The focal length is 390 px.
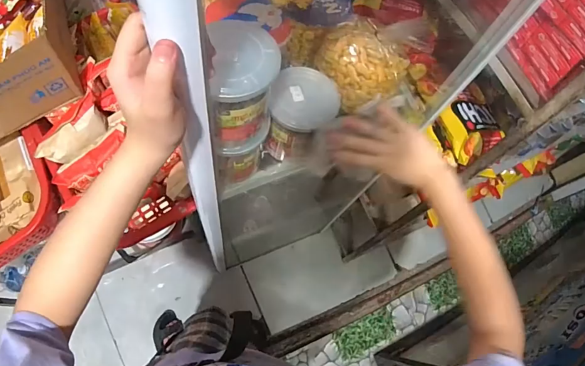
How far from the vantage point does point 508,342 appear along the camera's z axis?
11.68 inches

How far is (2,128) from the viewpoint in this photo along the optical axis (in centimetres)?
50.9

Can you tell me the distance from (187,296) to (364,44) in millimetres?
1000

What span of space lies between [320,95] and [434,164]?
15.2 cm

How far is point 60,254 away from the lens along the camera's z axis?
24.8 cm

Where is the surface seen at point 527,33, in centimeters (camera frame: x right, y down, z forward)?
(30.0, -19.8, 39.7)

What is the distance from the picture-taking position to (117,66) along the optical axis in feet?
0.697

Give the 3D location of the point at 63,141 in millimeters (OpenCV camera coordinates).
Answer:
(-367, -78, 542)

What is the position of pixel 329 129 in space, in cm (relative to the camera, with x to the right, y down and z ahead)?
(4.1, -5.9, 42.3)

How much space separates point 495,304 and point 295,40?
0.416 metres

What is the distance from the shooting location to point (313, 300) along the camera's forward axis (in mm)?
1232

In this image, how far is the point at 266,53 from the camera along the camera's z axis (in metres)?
0.317

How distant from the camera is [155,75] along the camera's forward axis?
199mm

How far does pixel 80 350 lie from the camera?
99.1 cm

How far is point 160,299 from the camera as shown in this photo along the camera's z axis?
1.178 meters

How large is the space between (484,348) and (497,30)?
0.342 m
